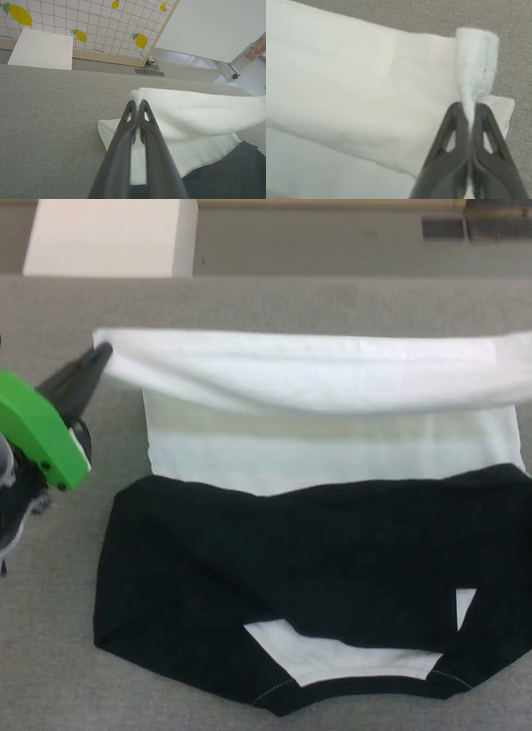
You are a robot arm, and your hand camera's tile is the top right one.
Query: Along the viewing direction, how far away is the point at (519,15)?
Result: 27.5 cm
Query: From where this photo was taken, how far away is the point at (281,153)?
Result: 24.0 cm
Query: Identify the one closer to the camera: the point at (337,101) or the point at (384,20).
Result: the point at (337,101)
Query: Depth estimate for the point at (284,109), please.
Result: 14.0 cm
Query: Checking: how far is the point at (360,75) from my camera right now?
Result: 12.7 cm
